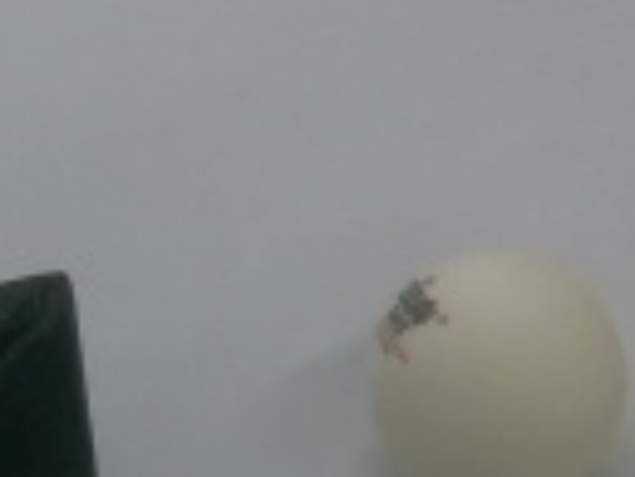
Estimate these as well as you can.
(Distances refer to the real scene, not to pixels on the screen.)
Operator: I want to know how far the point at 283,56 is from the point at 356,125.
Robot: Approximately 3.7 cm.
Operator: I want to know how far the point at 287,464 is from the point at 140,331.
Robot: Approximately 4.2 cm.
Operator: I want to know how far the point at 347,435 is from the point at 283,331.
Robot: Approximately 2.8 cm.
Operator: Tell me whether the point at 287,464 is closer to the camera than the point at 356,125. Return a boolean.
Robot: true
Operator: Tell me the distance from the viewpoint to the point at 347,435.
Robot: Looks like 18.3 cm.
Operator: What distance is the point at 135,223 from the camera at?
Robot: The depth is 22.9 cm.
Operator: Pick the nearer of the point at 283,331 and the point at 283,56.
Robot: Should be the point at 283,331.
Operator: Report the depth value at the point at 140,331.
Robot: The point at 140,331 sits about 20.3 cm away.
